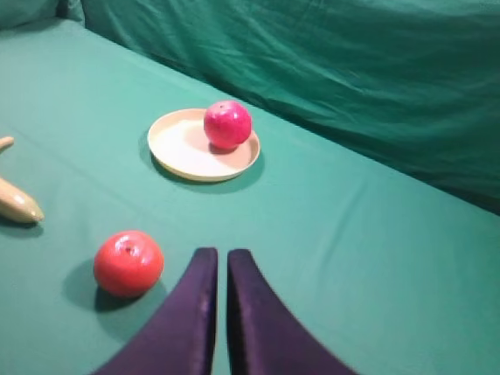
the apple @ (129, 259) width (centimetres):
7
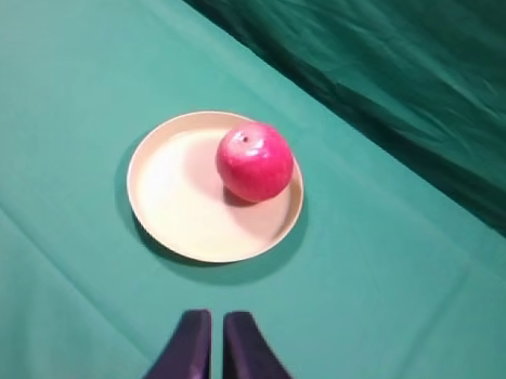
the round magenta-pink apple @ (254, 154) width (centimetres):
8
